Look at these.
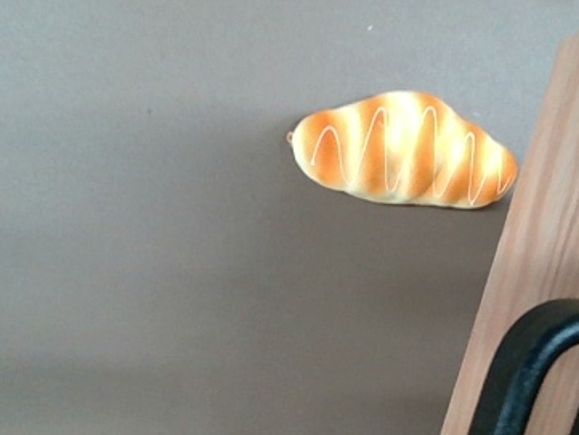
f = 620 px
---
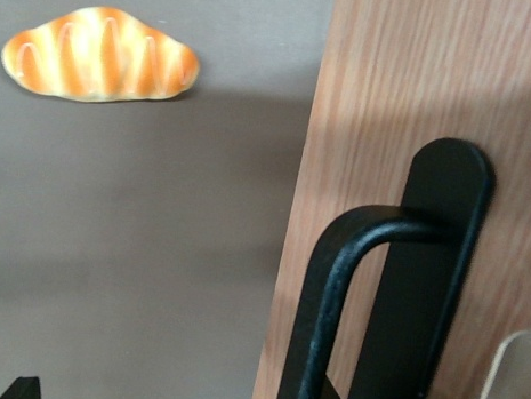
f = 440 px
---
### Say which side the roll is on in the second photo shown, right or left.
left

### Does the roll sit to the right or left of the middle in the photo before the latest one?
right

